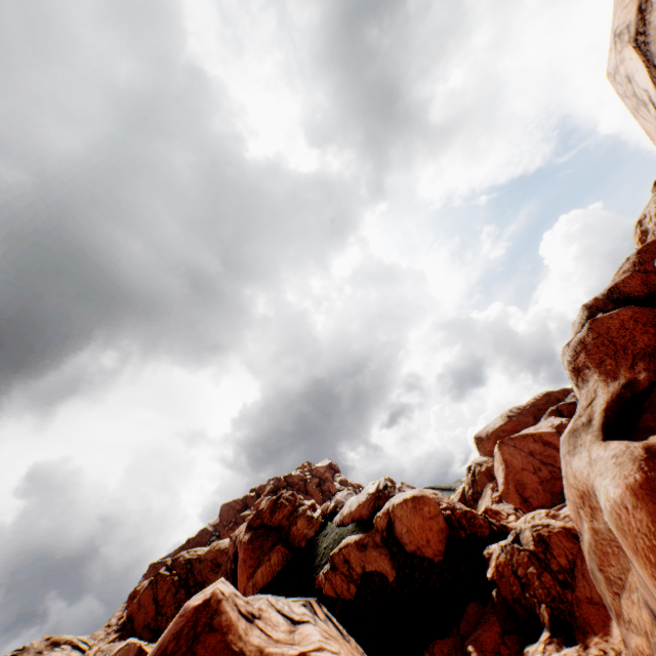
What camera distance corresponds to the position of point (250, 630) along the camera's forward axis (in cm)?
1075

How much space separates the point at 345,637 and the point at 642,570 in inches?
584

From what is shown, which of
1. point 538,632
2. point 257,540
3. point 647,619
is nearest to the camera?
point 647,619

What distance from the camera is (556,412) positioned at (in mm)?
61938

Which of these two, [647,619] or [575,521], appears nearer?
[647,619]

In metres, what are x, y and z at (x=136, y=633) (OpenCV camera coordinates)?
(-27.90, 44.66, 47.88)

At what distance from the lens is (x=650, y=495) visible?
532 centimetres

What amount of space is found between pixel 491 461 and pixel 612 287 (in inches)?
2456

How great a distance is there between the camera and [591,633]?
1633cm

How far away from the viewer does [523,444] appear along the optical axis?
5516 cm

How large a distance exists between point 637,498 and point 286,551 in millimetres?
45099

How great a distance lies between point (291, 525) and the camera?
42281 mm

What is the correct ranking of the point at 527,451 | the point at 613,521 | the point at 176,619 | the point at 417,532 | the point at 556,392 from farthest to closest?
the point at 556,392 > the point at 527,451 > the point at 417,532 > the point at 176,619 > the point at 613,521

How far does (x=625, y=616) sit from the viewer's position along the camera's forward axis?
7230mm

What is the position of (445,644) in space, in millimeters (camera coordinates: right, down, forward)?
(7374, 19869, 20609)

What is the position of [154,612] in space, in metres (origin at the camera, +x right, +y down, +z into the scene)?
(-25.97, 42.52, 49.03)

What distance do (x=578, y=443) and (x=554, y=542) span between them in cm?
1704

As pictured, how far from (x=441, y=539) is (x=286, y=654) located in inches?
836

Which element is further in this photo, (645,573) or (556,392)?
(556,392)

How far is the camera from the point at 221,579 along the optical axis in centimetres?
1214

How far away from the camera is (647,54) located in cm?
590

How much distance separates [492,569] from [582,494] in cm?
1948

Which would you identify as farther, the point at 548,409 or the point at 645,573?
the point at 548,409
